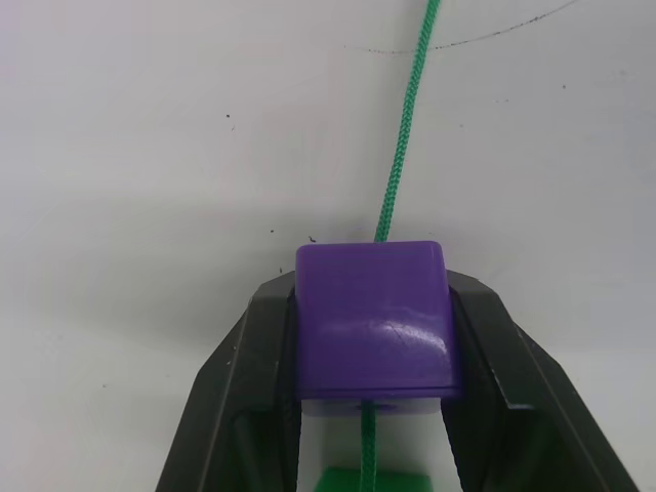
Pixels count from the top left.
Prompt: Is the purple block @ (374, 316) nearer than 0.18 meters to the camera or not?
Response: yep

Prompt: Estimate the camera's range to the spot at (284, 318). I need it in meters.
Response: Looks like 0.072 meters.

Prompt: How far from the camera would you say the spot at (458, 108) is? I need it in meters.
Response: Roughly 0.109 meters from the viewpoint.

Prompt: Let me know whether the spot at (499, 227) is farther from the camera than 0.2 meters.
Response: nope

